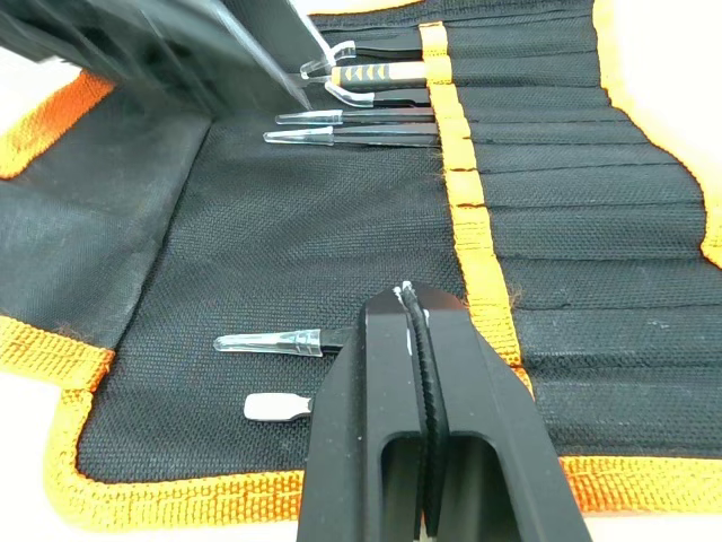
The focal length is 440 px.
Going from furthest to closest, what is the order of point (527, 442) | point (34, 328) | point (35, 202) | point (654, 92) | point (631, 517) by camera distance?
point (654, 92) → point (35, 202) → point (34, 328) → point (631, 517) → point (527, 442)

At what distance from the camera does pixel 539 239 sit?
0.118m

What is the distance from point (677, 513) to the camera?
7.8 centimetres

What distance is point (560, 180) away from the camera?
13.1cm

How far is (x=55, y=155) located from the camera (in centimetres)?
15.1

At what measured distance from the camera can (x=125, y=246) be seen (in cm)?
12.3

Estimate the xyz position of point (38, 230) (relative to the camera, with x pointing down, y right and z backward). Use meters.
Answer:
(-0.011, -0.091, -0.123)

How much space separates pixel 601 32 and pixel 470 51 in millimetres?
57

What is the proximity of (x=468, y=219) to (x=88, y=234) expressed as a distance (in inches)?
4.22

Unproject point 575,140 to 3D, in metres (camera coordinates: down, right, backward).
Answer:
(-0.043, 0.071, -0.145)

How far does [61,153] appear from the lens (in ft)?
0.497

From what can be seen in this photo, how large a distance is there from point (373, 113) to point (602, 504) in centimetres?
13.4

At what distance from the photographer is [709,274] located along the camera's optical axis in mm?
109

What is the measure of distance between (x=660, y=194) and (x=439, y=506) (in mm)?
110

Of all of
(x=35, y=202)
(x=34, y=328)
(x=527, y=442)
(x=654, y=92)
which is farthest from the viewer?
(x=654, y=92)

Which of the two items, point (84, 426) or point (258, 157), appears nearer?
point (84, 426)

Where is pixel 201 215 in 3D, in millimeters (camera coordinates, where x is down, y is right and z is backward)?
(-17, -49, -136)

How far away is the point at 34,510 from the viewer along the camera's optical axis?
0.084m

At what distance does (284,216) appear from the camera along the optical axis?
13.4 cm

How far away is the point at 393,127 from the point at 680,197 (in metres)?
0.090

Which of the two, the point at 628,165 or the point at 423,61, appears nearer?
the point at 628,165

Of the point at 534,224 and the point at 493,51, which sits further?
the point at 493,51

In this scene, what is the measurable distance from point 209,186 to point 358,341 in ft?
0.293
